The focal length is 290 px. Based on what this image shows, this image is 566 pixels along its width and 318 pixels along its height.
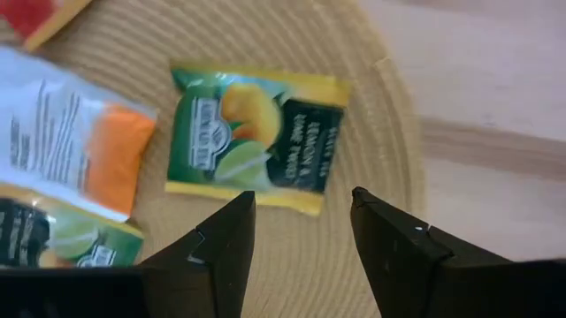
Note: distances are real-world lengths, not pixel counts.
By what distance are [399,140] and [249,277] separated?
10.9 centimetres

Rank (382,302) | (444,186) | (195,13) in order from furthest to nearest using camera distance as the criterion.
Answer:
(444,186) → (195,13) → (382,302)

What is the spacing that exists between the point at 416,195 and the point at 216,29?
122mm

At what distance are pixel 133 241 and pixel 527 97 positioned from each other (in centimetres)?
20.4

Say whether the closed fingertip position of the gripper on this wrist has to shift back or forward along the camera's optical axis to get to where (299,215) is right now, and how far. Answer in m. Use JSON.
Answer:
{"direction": "forward", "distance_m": 0.040}

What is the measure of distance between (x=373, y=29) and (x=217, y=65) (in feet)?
0.222

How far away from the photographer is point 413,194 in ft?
0.471

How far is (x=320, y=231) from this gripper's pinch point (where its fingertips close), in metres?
0.048

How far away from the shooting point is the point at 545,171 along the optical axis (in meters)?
0.140

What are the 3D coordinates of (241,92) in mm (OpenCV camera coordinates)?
(-17, -28, 125)

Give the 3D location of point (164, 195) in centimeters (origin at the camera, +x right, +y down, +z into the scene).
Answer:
(-6.0, 1.9, 14.5)

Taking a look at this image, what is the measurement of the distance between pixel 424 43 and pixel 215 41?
8.9cm

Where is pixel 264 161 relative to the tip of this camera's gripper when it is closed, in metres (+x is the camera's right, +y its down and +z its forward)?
(-0.018, -0.017, 0.026)

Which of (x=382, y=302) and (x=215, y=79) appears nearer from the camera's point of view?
(x=382, y=302)

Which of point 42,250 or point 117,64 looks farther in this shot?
point 42,250

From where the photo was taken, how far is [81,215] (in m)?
0.145

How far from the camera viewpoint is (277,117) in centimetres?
12.9

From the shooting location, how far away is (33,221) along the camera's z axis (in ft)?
0.482

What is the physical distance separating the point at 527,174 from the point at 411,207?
0.058 m

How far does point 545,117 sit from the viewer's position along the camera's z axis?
13.1 centimetres

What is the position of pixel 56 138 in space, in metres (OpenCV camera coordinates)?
(-0.104, -0.009, 0.131)

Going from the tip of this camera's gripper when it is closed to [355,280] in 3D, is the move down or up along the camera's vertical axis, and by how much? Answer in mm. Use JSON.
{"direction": "down", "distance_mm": 50}

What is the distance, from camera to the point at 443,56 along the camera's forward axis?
0.408ft

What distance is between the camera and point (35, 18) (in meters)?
0.113

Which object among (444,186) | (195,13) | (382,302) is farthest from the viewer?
(444,186)

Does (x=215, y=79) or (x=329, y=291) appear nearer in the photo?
(x=215, y=79)

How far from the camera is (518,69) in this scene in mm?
125
